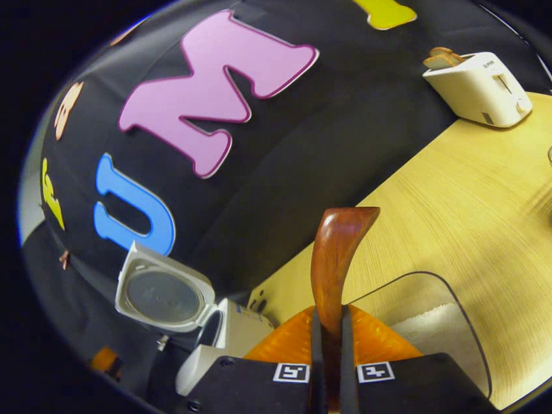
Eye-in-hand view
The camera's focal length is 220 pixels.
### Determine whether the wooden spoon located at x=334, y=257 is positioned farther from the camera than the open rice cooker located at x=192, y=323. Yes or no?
no

